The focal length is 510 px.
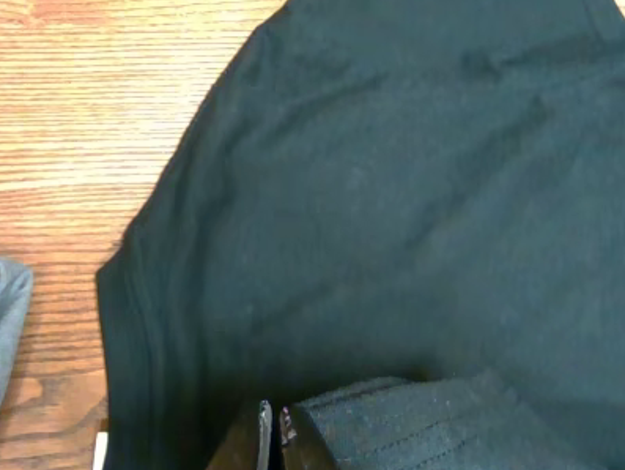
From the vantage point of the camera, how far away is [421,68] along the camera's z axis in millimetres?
282

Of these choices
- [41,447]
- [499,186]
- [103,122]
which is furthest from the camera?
[499,186]

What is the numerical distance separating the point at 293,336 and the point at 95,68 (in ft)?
0.55

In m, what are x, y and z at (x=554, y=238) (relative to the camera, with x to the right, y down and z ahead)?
(0.130, 0.002, 0.284)

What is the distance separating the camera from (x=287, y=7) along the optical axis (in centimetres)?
27.4

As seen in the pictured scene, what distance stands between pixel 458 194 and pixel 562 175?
0.06m

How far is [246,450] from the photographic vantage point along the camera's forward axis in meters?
0.07

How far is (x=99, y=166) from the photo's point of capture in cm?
24.4

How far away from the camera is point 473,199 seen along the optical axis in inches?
10.91

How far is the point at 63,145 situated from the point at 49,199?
0.03 meters

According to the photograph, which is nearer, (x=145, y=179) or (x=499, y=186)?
(x=145, y=179)

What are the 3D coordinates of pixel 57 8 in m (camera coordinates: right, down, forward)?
(-0.130, -0.115, 0.253)

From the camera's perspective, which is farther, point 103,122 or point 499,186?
point 499,186

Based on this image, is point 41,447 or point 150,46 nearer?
point 41,447

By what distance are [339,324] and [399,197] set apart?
7.2 cm

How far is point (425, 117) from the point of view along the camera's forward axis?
27.8 centimetres

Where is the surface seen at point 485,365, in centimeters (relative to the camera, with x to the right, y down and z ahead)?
(8.8, 6.7, 26.7)

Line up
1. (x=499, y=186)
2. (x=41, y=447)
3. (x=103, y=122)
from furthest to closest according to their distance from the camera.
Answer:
1. (x=499, y=186)
2. (x=103, y=122)
3. (x=41, y=447)

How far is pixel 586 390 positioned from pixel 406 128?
0.17 metres

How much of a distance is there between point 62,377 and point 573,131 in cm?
29.6

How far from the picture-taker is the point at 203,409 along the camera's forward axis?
23.6cm

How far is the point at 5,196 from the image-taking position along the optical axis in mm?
233

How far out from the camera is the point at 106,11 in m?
0.26
